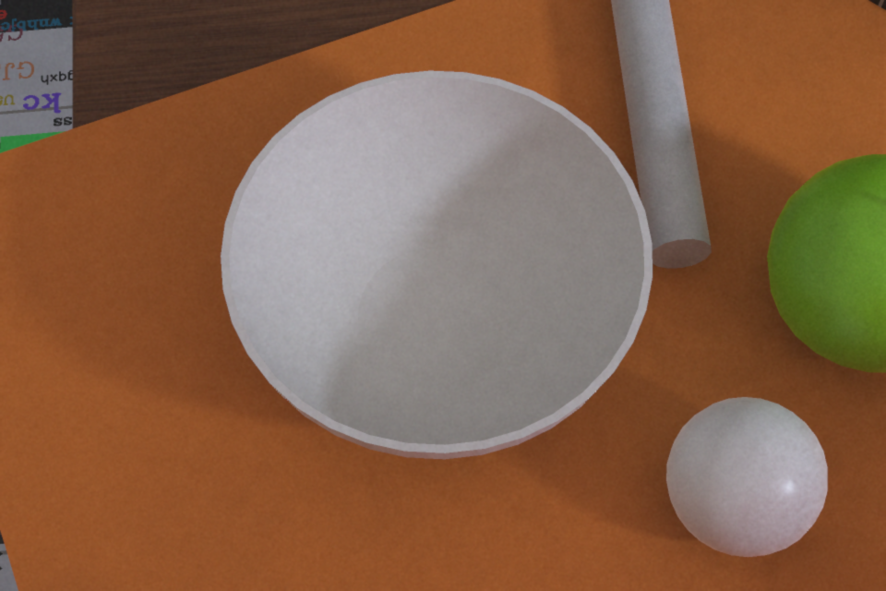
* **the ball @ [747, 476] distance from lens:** 51 centimetres
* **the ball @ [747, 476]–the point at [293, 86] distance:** 26 centimetres
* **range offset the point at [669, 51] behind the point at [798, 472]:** 11 centimetres
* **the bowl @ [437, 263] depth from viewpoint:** 60 centimetres
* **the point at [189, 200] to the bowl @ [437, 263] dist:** 11 centimetres
